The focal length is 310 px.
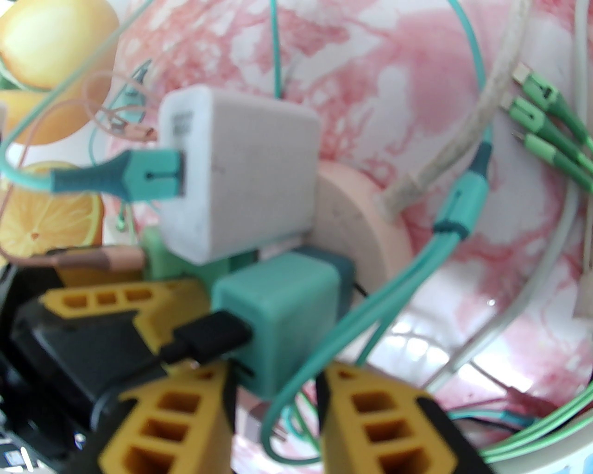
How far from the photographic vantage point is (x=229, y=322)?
0.257 ft

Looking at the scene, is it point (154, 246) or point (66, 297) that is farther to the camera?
point (154, 246)

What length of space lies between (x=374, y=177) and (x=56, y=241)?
523 millimetres

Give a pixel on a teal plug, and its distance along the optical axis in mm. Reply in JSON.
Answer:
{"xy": [277, 314], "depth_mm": 76}

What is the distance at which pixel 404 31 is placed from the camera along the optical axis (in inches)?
4.15

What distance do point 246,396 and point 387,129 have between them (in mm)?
193

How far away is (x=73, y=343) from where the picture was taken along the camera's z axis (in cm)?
7.0

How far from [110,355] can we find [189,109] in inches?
3.02

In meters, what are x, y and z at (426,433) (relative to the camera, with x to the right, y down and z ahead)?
(0.030, 0.043, 0.045)

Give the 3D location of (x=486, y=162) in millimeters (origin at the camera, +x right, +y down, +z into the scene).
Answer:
(69, -21, 83)

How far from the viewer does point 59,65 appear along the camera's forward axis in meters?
0.33

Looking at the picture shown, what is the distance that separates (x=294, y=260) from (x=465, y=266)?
7.0 cm

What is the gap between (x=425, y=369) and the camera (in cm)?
12.1

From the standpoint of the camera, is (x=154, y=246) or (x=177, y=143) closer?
(x=177, y=143)

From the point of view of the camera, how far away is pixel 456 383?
109 mm

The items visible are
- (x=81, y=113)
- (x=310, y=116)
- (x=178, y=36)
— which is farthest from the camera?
(x=81, y=113)

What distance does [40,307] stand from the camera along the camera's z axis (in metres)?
0.07

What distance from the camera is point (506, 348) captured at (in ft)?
0.30
